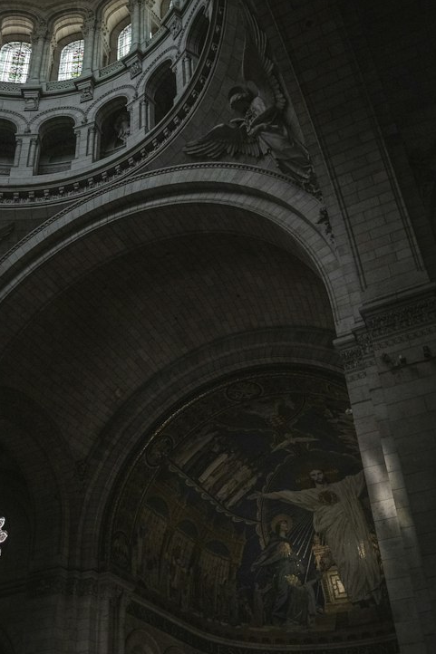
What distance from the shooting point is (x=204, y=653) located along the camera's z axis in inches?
933

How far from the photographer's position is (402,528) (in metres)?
11.0

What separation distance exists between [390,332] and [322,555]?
16.1 meters

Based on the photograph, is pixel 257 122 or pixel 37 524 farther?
pixel 37 524

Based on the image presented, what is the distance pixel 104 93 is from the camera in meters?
20.3

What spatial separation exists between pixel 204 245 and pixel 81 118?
5.22 meters

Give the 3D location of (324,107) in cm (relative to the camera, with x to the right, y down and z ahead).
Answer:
(180, -376, 1314)

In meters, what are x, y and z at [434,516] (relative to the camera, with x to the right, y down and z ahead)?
(2.76, 2.44, 9.67)

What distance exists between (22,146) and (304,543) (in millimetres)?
15642

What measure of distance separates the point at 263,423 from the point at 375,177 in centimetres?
1147

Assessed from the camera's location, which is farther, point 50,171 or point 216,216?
point 50,171

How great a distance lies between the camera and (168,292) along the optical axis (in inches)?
773

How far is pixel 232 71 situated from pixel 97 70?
7117 mm

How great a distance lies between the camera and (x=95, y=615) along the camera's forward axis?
19.4 meters

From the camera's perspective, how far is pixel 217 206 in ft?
52.3

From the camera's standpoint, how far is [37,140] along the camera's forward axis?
66.0ft

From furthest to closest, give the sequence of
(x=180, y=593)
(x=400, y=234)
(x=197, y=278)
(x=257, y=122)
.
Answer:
(x=180, y=593)
(x=197, y=278)
(x=257, y=122)
(x=400, y=234)

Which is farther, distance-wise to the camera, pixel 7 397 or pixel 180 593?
pixel 180 593

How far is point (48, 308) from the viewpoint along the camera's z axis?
1849 centimetres

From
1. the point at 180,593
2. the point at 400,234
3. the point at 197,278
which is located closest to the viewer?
the point at 400,234

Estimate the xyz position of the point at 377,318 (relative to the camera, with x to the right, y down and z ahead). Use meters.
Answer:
(2.40, -0.12, 11.50)

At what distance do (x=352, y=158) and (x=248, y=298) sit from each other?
734cm

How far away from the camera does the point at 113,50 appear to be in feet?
72.7
